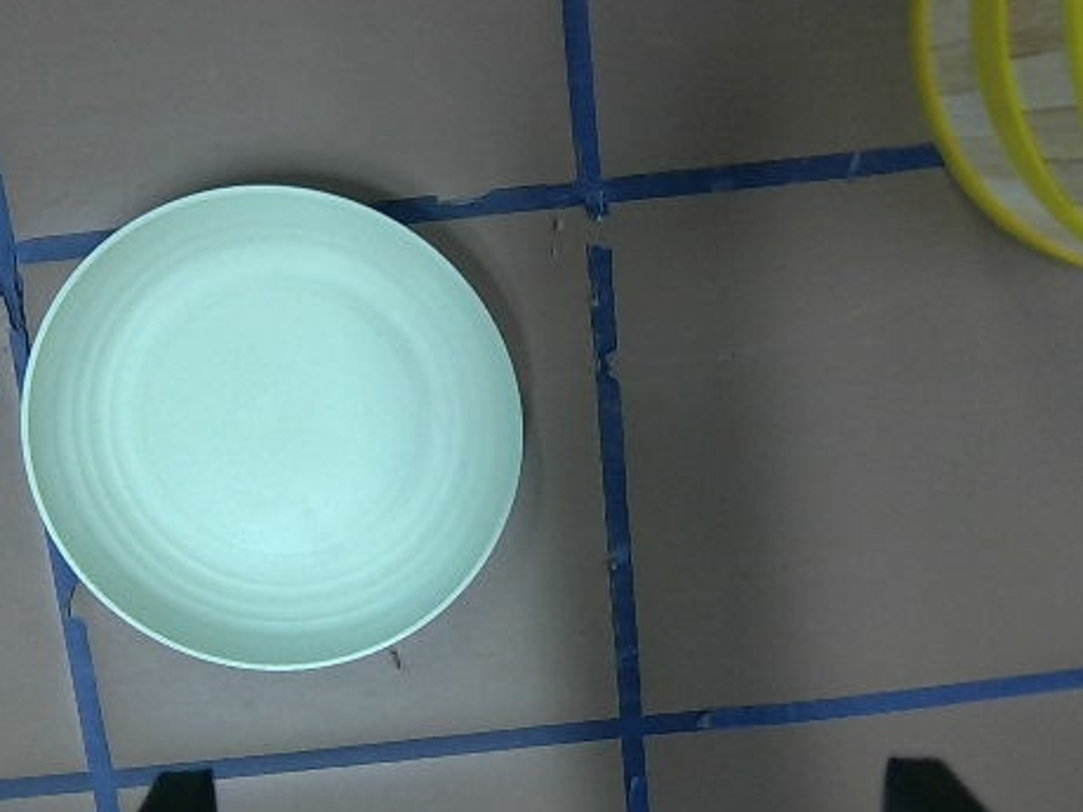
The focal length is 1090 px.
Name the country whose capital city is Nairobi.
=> Kenya
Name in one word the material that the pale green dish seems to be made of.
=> plastic
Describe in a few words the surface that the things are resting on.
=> grey-brown surface with blue tape grid
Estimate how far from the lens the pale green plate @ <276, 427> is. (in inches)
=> 18.0 inches.
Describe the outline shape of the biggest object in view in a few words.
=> round, like a circle
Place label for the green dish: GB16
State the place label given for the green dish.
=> GB16
